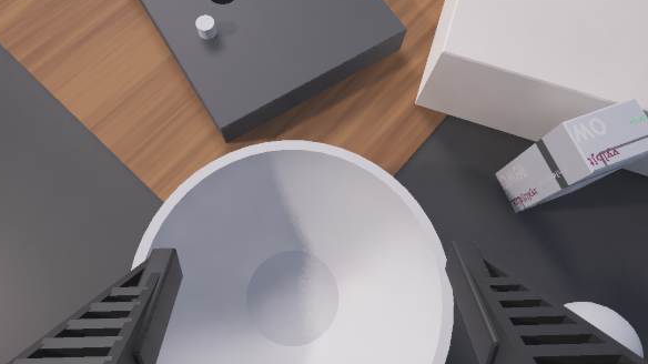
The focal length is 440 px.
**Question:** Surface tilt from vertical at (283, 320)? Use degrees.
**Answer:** 90 deg

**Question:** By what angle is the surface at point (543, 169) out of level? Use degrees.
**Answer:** 90 deg

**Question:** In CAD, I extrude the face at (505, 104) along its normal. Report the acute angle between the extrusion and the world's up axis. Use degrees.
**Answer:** 90 deg

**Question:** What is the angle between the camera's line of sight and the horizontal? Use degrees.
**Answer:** 72 deg

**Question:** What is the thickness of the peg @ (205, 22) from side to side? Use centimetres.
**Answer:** 1 centimeter

